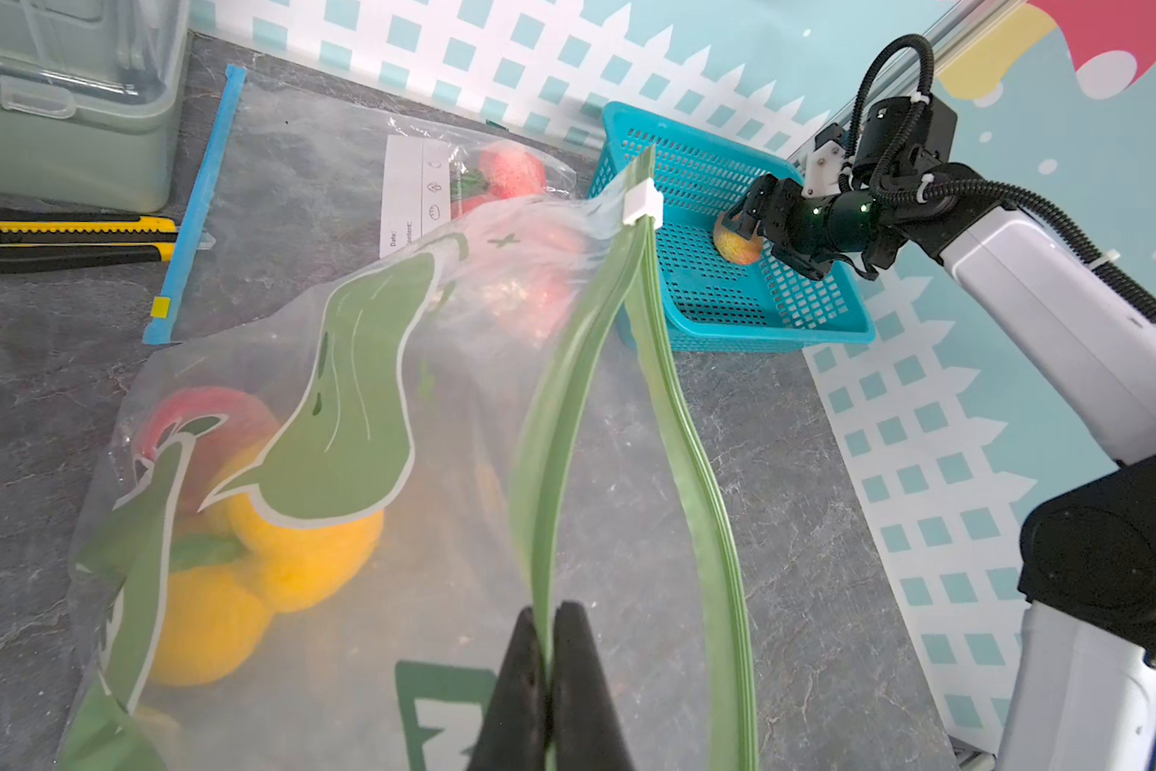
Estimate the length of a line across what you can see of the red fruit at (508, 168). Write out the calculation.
Real size ≈ 5.8 cm
Edge pixels: (482, 172), (542, 165)
Size in pixels = √((542 - 482)² + (172 - 165)²) = 60 px
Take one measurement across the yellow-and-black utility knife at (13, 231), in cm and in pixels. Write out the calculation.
Real size ≈ 3.9 cm
Edge pixels: (13, 272), (14, 209)
Size in pixels = √((14 - 13)² + (272 - 209)²) = 63 px
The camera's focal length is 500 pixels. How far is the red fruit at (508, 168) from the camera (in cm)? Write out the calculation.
Distance = focal length · real size / size in pixels = 500 · 5.8 / 60 = 48.3 cm
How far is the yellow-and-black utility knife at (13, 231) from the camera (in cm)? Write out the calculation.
Distance = focal length · real size / size in pixels = 500 · 3.9 / 63 = 31.0 cm
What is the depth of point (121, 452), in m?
0.295
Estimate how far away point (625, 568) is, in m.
0.431
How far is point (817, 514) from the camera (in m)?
0.583
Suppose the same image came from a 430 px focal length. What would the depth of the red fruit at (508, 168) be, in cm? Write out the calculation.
Distance = focal length · real size / size in pixels = 430 · 5.8 / 60 = 41.6 cm
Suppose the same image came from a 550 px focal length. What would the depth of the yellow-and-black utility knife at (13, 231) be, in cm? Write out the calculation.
Distance = focal length · real size / size in pixels = 550 · 3.9 / 63 = 34.0 cm
